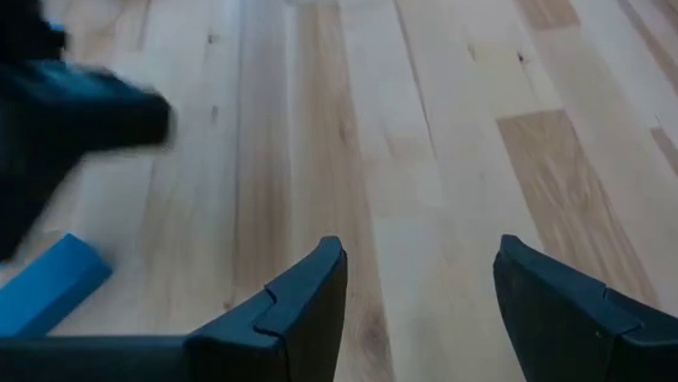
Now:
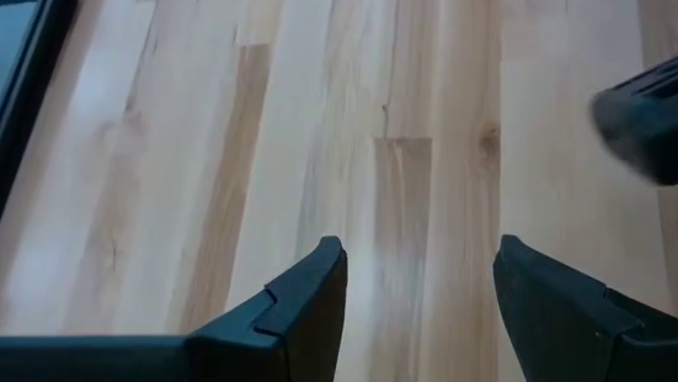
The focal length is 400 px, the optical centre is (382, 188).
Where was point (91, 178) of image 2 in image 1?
out of view
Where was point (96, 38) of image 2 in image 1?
out of view
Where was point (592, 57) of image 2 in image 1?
[473, 207]
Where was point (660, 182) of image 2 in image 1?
moved
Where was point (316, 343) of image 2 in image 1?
on the gripper
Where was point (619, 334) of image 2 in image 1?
on the gripper
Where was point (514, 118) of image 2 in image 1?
[401, 299]
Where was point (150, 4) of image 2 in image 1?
out of view
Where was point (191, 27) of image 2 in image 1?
out of view
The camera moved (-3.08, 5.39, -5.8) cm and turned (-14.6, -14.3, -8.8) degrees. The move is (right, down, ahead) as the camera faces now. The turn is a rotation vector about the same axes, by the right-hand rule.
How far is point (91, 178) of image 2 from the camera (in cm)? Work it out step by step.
In image 1: out of view, so can't triangulate
Estimated depth ≈ 31.6 cm
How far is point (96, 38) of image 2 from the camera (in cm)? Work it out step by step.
In image 1: out of view, so can't triangulate
Estimated depth ≈ 36.7 cm
